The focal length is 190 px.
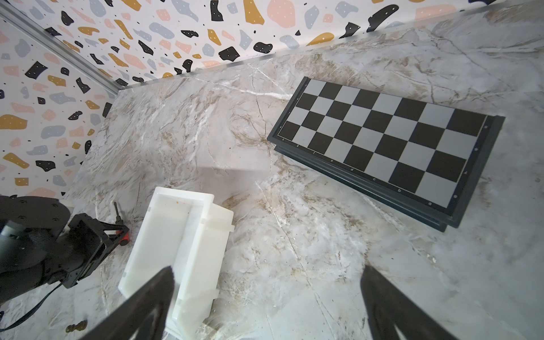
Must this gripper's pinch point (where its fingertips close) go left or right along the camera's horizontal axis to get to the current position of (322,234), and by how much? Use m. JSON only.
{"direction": "right", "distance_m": 0.076}

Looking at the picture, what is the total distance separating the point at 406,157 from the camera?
0.22m

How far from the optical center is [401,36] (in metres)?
0.32

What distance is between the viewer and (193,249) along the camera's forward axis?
0.797 feet

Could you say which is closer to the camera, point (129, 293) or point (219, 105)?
point (129, 293)

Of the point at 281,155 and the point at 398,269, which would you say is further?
the point at 281,155

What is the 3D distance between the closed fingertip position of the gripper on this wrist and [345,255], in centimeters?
18.7

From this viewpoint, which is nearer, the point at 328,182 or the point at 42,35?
the point at 328,182

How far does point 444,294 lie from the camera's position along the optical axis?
0.20 m

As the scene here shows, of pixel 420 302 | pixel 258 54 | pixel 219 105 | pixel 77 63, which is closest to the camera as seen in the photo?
pixel 420 302

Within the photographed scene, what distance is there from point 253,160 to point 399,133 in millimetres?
223

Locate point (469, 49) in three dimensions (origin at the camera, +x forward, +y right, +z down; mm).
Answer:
(273, 289, -160)

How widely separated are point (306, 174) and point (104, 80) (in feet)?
2.70

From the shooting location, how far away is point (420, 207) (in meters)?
0.20

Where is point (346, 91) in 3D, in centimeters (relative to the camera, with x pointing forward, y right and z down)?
(28.5, 11.7, -10.7)

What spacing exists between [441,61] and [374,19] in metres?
0.15

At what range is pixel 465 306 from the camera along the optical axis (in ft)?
0.62

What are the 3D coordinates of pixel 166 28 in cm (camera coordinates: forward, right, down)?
(47.4, -25.2, -32.7)

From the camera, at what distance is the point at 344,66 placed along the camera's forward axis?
34.9 centimetres

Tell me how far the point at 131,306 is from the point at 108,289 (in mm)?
447

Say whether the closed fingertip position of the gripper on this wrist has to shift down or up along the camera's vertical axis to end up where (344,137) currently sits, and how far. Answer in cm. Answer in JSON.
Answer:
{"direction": "up", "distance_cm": 9.0}

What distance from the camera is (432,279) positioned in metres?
0.20

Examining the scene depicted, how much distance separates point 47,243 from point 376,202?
0.41m

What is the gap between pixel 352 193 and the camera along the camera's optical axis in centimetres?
26.6

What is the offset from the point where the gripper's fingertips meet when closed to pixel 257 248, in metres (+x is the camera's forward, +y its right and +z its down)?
(0.197, -0.016, 0.064)

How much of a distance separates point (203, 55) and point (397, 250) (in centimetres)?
58.8

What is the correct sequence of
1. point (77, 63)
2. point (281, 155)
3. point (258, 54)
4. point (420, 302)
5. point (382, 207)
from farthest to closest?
point (77, 63) > point (258, 54) > point (281, 155) > point (382, 207) > point (420, 302)
